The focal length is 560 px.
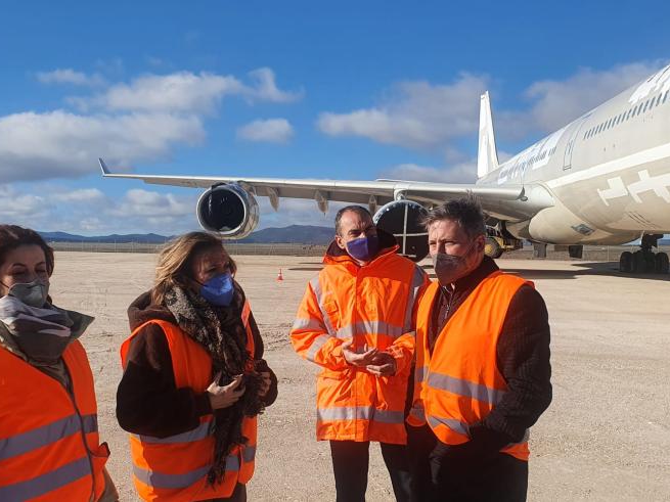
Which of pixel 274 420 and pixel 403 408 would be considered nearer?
pixel 403 408

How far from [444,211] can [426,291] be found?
0.36 meters

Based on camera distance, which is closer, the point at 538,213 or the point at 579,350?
the point at 579,350

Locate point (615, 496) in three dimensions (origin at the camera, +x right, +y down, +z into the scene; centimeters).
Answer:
(143, 126, 287)

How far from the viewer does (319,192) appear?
15414mm

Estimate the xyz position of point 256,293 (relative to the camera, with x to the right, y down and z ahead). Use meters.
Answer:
(-1.51, 0.82, 10.73)

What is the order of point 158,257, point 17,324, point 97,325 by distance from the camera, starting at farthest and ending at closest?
point 97,325 > point 158,257 > point 17,324

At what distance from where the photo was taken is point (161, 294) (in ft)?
6.75

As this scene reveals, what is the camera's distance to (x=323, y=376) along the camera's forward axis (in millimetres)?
2520

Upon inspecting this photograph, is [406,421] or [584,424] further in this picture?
[584,424]

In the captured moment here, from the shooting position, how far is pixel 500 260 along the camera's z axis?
26742 millimetres

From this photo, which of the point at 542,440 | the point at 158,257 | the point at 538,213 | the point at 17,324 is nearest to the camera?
the point at 17,324

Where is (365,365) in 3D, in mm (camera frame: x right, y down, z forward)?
(124, 463, 2266)

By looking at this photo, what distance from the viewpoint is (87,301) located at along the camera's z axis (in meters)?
9.63

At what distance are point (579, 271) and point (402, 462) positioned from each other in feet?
56.3

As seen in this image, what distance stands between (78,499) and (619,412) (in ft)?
12.3

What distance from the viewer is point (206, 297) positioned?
80.6 inches

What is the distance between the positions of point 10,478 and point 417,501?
135 centimetres

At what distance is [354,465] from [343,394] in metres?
0.33

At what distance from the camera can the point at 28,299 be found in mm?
1690

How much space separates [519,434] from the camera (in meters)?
1.75

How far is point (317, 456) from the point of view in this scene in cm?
335

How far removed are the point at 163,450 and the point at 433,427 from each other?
0.95m
